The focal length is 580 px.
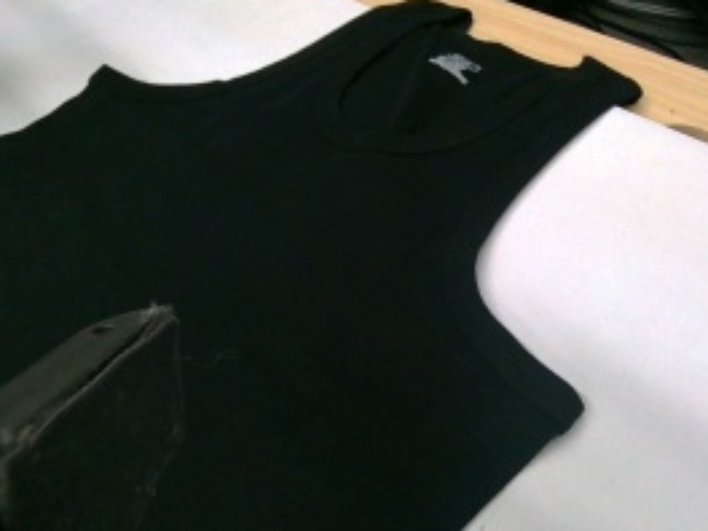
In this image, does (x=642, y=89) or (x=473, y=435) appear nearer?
(x=473, y=435)

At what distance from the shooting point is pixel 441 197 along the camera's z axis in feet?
1.00

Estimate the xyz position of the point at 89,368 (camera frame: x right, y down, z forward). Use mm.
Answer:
(-30, 12, 70)

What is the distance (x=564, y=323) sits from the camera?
251 millimetres

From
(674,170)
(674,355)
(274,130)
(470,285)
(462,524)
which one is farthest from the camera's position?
(274,130)

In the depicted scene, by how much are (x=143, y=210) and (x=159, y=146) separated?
2.17 inches

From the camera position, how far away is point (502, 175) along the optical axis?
0.31 m

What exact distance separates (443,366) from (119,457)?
187 mm

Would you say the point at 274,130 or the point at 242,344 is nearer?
the point at 242,344

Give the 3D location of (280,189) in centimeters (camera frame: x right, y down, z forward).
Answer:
(-4.0, -4.2, 33.1)

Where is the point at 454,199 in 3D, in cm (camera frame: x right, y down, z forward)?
(5.3, -3.4, 30.4)

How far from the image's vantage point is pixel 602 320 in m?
0.25

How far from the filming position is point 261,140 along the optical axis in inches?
14.22

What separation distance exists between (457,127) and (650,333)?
0.16 meters

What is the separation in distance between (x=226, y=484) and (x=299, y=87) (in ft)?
0.85

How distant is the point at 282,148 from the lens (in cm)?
35.3

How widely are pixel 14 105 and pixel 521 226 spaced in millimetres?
361

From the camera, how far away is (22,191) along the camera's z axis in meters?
0.37

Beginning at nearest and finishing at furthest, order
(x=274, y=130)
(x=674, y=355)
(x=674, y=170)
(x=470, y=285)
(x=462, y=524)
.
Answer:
(x=462, y=524), (x=674, y=355), (x=470, y=285), (x=674, y=170), (x=274, y=130)

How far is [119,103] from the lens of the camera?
16.12 inches

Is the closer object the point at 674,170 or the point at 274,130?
the point at 674,170

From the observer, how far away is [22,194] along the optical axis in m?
0.36

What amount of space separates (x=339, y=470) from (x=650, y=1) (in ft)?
5.91
